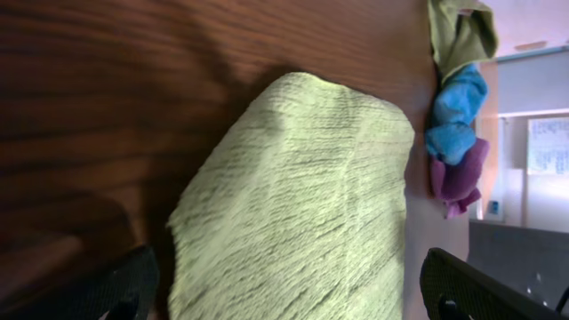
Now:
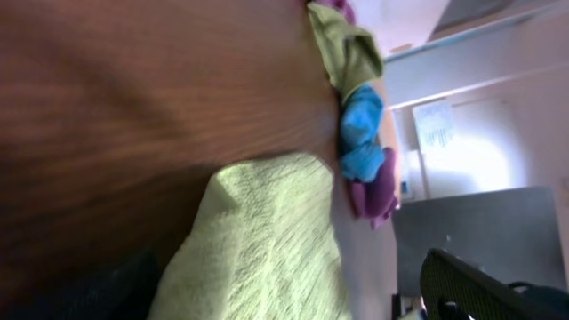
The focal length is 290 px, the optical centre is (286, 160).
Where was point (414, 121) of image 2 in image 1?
[527, 135]
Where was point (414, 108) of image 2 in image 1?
[531, 121]
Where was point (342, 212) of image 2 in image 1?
[417, 184]
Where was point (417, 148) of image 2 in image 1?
[523, 168]
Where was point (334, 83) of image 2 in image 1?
[438, 59]
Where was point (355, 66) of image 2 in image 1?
[465, 43]
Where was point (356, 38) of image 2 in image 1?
[474, 14]
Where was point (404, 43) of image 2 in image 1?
[536, 40]
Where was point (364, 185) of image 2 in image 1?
[446, 166]
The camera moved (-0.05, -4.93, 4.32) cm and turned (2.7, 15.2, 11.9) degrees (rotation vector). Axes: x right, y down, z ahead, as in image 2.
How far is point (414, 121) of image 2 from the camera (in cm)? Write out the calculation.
Same point in image 1: (527, 135)
Lens distortion: small
With the camera's turn undone = (527, 135) rotated by (-2.7, -15.2, -11.9) degrees = (411, 117)
Shift in y = 117 - 121 = -4 px, too small to triangulate
Estimated depth ≈ 336.3 cm
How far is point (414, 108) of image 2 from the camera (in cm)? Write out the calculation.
Same point in image 1: (531, 121)
Lens distortion: small
With the camera's turn undone = (531, 121) rotated by (-2.7, -15.2, -11.9) degrees = (411, 105)
Shift in x = 411 - 414 = -3 px, too small to triangulate
Estimated depth ≈ 332.1 cm
